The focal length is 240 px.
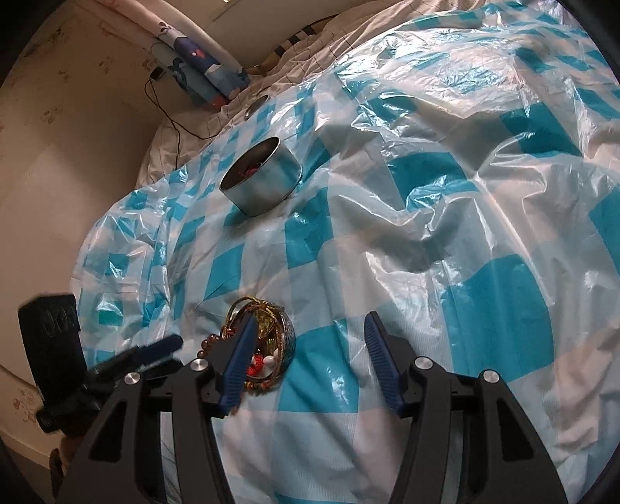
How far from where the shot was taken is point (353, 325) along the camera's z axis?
0.128 m

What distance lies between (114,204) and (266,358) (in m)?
0.607

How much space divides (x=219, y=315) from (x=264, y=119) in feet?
1.462

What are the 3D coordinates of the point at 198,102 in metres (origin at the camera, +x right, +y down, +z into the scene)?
(-0.474, -0.661, 0.758)

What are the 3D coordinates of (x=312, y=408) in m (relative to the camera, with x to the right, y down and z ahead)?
(0.001, 0.083, 0.114)

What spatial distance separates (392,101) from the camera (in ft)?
0.624

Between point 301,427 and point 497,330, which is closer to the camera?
point 497,330

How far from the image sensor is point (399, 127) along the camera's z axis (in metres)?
0.176

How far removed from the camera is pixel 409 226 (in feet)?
0.436

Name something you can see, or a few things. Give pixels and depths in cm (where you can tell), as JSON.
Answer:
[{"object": "rolled blue pillow", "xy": [205, 73], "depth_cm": 62.5}, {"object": "cable", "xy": [170, 116]}, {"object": "tin", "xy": [262, 178], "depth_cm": 24.8}]

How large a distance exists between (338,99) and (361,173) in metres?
0.184

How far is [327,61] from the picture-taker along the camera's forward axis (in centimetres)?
48.3

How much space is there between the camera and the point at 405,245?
13.1 cm

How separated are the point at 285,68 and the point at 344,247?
77.0cm

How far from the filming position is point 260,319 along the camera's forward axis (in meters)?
0.172

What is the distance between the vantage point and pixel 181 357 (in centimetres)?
22.8

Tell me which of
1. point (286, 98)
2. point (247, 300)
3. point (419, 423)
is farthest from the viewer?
point (286, 98)

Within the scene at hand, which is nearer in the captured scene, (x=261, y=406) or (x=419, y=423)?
(x=419, y=423)
